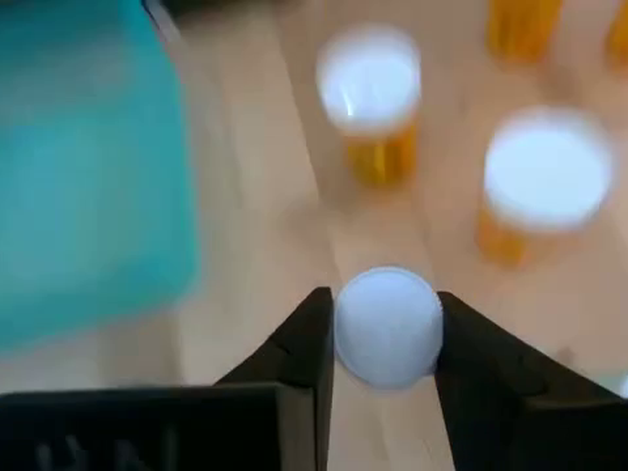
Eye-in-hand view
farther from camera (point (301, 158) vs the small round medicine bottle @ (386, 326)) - Point (301, 158).
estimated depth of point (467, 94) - 25 cm.
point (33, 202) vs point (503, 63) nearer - Point (503, 63).
